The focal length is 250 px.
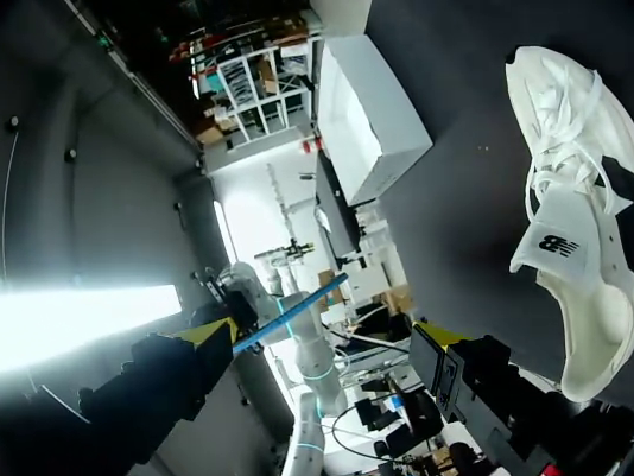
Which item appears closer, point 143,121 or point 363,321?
point 143,121

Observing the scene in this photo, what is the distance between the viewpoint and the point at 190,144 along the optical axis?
440.8 cm

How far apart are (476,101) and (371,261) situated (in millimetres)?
4164

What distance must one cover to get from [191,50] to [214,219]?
10.453 feet

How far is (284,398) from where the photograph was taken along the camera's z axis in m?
4.321

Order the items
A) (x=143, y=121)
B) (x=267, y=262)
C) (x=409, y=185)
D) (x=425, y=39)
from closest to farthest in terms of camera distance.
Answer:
(x=425, y=39) → (x=409, y=185) → (x=267, y=262) → (x=143, y=121)

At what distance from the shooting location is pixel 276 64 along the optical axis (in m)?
3.163

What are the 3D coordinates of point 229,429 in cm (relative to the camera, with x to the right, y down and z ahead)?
(-143.4, 309.5, 301.7)

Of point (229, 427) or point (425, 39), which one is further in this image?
point (229, 427)

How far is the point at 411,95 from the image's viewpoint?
14.77 inches

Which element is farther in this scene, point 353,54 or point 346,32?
point 346,32

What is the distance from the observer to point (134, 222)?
117.58 inches

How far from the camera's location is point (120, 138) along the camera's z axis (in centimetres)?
267.4

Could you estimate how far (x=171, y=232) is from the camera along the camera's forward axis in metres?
4.050

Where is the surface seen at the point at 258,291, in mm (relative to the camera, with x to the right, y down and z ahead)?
(-119, 108, 491)

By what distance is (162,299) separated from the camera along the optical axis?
2.022 meters

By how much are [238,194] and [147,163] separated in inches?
75.04

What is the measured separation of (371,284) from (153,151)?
172.32 inches

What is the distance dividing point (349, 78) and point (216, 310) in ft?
1.467

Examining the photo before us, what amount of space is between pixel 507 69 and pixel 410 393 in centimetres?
199.6

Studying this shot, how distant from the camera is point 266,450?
362.8 centimetres

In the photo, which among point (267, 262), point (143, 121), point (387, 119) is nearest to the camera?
point (387, 119)

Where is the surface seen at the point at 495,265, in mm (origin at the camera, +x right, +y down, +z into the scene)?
(275, 42, 315)
